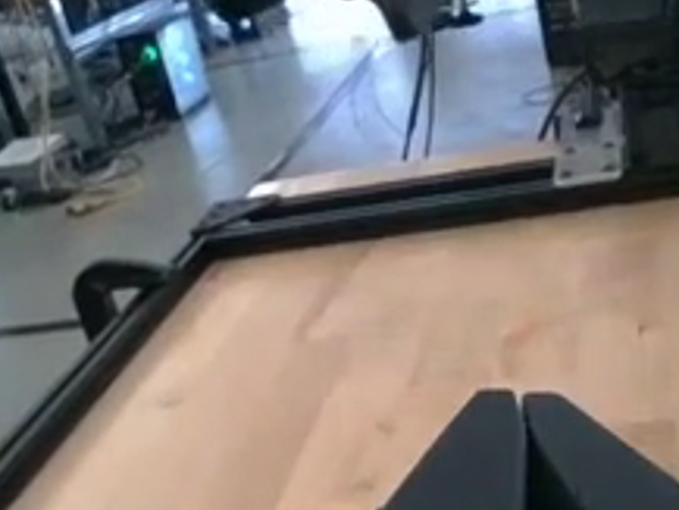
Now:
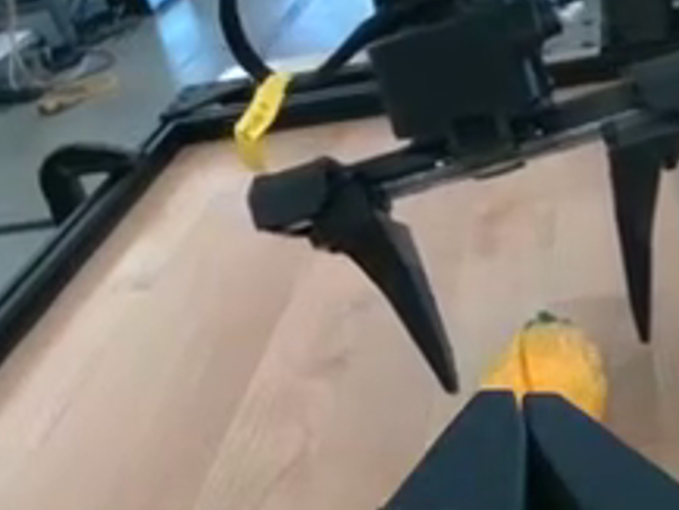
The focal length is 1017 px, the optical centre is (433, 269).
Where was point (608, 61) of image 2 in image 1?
[630, 183]
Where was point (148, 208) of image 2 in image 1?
[179, 324]
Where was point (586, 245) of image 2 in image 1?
[611, 371]
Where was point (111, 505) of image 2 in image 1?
out of view
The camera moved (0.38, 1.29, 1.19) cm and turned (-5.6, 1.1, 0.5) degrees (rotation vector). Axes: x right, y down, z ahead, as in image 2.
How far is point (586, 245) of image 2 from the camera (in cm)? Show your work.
Match in image 1: (611, 371)
Lens distortion: small
Without the rotation = (611, 371) rotated by (5.6, -1.1, -0.5) degrees = (591, 270)
Disparity in y = 270 − 245 = 25 px
Pixels from centre = 270 − 269 = 1 px
Depth = (focal length × move down − pixels from centre × move ahead) / disparity = (1017 × 1.29 − 1 × 1.19) / 25 = (1311.93 − 1.19) / 25 = 1310.74 / 25 = 52.4 cm
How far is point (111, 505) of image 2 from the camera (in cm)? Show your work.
Match in image 1: out of view, so can't triangulate
Estimated depth ≈ 42.6 cm
